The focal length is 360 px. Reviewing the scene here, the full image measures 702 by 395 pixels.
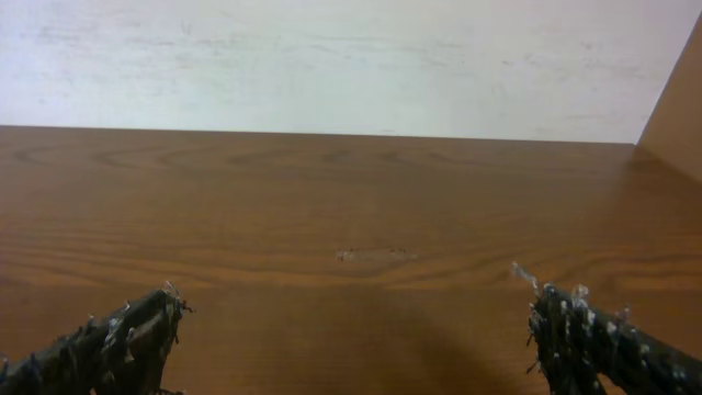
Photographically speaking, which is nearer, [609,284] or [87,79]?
[609,284]

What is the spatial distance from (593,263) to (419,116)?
34.1 cm

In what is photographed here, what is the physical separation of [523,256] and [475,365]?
15.2 cm

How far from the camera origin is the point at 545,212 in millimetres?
438

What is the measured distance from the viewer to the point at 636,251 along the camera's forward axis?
1.252 feet

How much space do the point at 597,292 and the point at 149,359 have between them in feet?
1.24

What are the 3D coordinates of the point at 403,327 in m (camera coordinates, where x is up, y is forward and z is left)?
(-0.107, 0.289, -0.045)

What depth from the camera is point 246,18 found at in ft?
1.69

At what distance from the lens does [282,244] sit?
37.0 cm

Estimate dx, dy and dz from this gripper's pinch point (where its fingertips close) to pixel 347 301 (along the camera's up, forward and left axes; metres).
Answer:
(-0.057, 0.215, 0.000)

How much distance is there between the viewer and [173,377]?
24.5cm

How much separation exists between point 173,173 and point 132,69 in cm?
20.4

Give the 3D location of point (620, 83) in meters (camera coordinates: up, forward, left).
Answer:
(0.186, 0.585, -0.453)

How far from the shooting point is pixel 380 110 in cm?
59.5

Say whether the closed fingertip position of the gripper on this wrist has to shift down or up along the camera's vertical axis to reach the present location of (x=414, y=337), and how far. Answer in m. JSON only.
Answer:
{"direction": "down", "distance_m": 0.077}

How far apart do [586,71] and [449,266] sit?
0.45 metres

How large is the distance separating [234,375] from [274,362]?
0.03 m

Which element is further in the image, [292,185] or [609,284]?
[292,185]

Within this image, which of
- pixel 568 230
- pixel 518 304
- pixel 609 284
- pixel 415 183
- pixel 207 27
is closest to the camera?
pixel 518 304

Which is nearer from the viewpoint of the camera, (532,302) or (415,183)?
(532,302)

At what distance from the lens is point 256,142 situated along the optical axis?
22.70 inches

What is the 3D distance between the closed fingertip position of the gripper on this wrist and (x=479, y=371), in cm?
21.3

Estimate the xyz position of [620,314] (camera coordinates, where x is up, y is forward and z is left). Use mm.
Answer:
(-104, 308, -238)

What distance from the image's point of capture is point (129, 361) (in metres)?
0.08

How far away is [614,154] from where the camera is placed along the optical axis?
594mm

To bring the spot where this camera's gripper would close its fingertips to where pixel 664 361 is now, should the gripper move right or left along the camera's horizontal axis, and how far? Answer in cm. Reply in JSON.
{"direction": "right", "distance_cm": 5.2}

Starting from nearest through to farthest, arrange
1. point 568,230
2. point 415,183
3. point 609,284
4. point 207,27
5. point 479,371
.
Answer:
point 479,371 → point 609,284 → point 568,230 → point 415,183 → point 207,27
